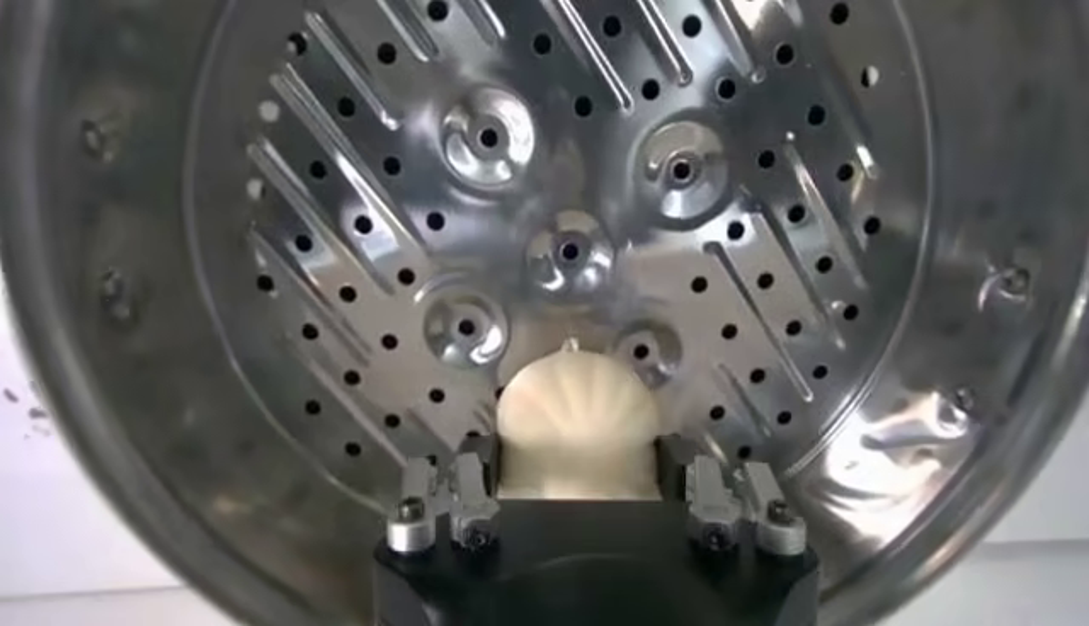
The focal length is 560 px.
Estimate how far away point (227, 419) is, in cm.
20.9
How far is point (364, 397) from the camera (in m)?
0.229
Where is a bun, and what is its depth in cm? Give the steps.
Location: (577, 434)
Edge pixels: (497, 419), (657, 419)
Size in pixels = 657 - 497 = 160 px
Real size ≈ 6.5 cm
Distance = focal length · real size / size in pixels = 560 · 6.5 / 160 = 22.8 cm
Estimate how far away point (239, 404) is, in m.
0.216
